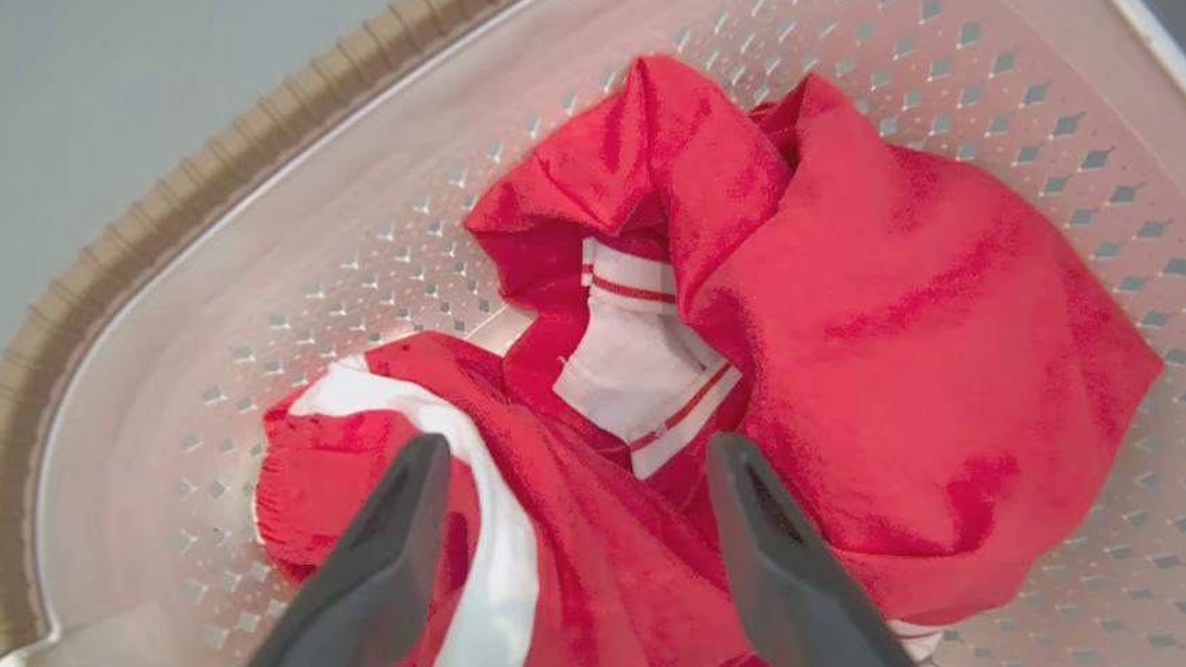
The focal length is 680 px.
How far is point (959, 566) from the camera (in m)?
0.156
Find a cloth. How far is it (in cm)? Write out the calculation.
Location: (929, 341)
Edge pixels: (546, 140), (1080, 518)
Apparent size = sqrt((1080 - 546)**2 + (518 - 140)**2) = 654 px
Real size ~ 17.5 cm
Distance = focal length * real size / apparent size = 680 * 17.5 / 654 = 18.2 cm
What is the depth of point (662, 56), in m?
0.188
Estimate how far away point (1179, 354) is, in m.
0.185
